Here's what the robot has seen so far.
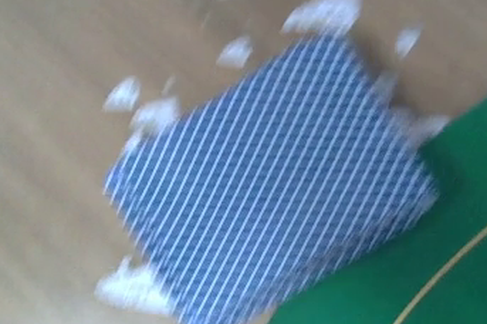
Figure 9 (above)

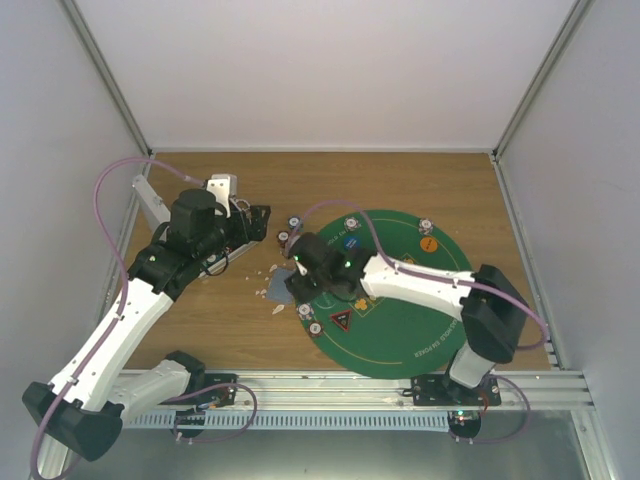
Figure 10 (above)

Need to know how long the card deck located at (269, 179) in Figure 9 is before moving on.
~10.2 cm

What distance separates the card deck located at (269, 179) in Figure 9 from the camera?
~17.8 cm

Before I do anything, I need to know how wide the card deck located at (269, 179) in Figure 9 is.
~6.7 cm

